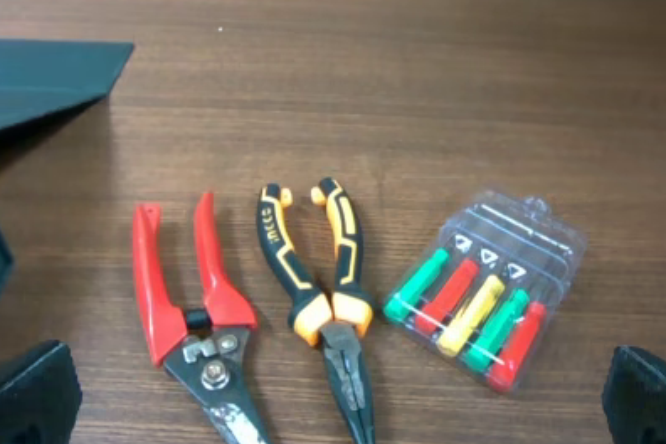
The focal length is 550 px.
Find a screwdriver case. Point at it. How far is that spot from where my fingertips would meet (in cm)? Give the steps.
Where the fingertips would meet: at (342, 371), depth ≈ 9.5 cm
Screwdriver case: at (473, 301), depth ≈ 27.7 cm
Ahead = object depth − fingertip depth = 27.7 − 9.5 = 18.2 cm
Right of the fingertips ≈ 6.6 cm
Down from the fingertips ≈ 3.2 cm
Total distance = √(ahead² + right² + down²) = √(18.2² + 6.6² + 3.2²) = 19.6 cm
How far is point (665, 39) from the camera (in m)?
0.538
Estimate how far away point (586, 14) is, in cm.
56.9
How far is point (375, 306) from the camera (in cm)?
28.5
